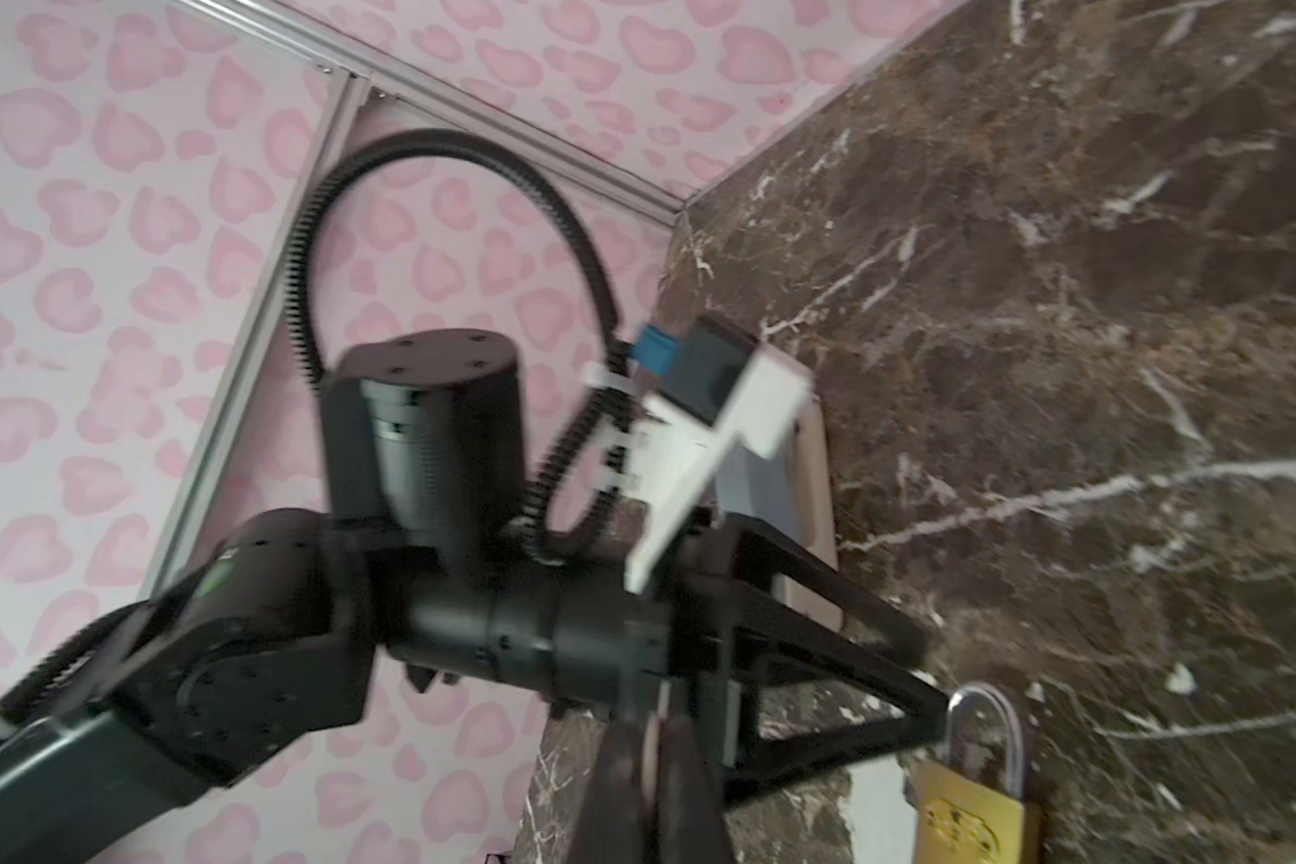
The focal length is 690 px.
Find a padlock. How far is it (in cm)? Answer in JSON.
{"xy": [980, 823], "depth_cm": 24.9}
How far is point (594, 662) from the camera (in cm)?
24.0
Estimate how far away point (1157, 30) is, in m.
0.30
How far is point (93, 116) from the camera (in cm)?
68.2
